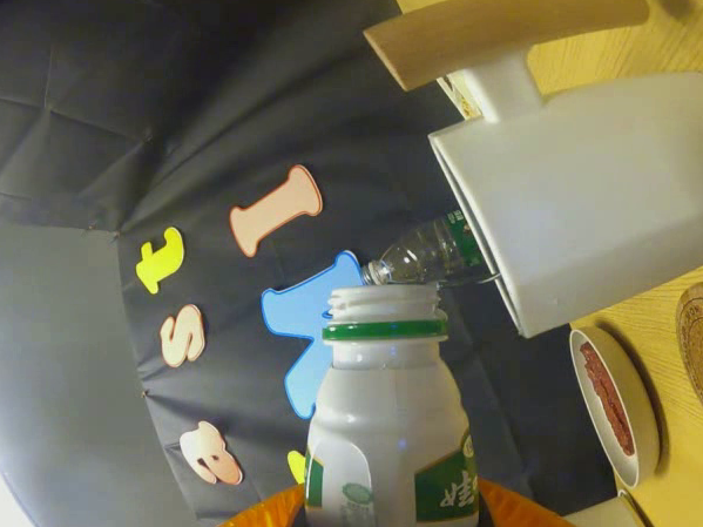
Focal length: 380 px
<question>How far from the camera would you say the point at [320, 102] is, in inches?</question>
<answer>38 inches</answer>
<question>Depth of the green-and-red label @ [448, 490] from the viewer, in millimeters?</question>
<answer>83 millimeters</answer>
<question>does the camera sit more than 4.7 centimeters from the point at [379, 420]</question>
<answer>yes</answer>
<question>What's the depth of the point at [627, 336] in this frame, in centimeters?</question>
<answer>24 centimeters</answer>
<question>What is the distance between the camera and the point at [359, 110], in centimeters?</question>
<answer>96 centimeters</answer>
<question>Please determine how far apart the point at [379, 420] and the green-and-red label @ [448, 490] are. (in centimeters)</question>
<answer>3 centimeters</answer>
